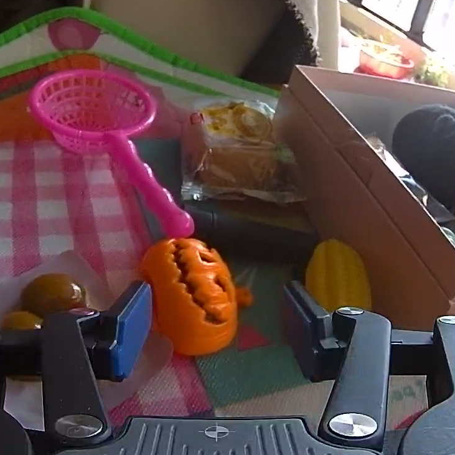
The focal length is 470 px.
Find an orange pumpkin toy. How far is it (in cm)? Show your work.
Position in the image: (195, 297)
Endpoints: (152, 246), (228, 345)
Apparent size = √((228 − 152)² + (345 − 246)²) = 125 px
True size ≈ 5.4 cm
Distance from the camera = focal length × true size / apparent size = 470 × 5.4 / 125 = 20.3 cm
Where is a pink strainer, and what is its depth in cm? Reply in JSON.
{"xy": [96, 110], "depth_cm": 30.0}
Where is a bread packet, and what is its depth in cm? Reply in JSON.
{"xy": [239, 154], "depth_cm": 27.4}
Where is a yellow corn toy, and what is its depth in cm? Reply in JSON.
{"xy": [338, 278], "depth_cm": 21.0}
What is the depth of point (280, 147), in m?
0.29
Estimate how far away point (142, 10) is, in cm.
40.0
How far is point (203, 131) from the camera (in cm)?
28.6
